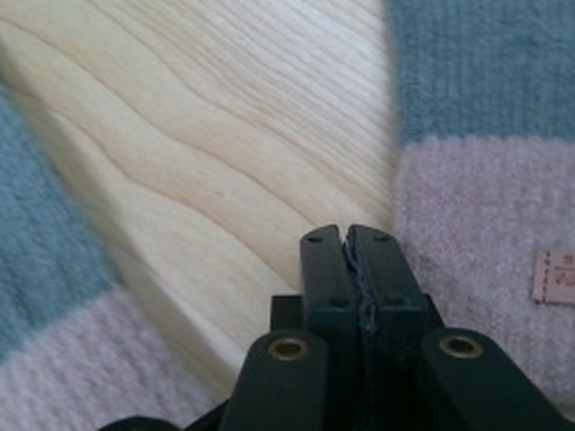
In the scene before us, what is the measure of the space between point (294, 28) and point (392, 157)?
0.043 m

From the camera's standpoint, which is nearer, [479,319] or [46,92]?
[479,319]

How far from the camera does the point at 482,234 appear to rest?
0.092 metres

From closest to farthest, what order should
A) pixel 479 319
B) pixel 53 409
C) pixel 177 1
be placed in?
pixel 479 319
pixel 53 409
pixel 177 1

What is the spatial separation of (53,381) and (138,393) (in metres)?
0.026

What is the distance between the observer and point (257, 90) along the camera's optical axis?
0.128m

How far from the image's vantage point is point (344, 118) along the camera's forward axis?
4.85 inches

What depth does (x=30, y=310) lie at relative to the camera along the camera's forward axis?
12.0cm

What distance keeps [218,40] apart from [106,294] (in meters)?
0.071

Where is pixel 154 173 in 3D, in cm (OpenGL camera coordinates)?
(-3.4, 1.1, -12.8)

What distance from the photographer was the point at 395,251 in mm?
87

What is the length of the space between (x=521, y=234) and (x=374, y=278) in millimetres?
33

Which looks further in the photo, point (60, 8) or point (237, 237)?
point (60, 8)

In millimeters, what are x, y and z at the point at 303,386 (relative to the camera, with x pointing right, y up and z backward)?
(2, -21, -61)

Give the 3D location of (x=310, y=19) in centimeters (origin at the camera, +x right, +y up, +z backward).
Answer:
(0.6, 5.0, -13.0)

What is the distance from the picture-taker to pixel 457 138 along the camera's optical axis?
99mm

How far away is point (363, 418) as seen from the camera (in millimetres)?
77

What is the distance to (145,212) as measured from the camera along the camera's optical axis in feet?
0.413

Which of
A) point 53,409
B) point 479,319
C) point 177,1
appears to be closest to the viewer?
point 479,319

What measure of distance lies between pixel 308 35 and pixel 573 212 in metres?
0.076

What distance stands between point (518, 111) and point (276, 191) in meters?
0.056

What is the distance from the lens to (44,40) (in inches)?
5.53

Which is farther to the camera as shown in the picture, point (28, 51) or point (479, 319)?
point (28, 51)
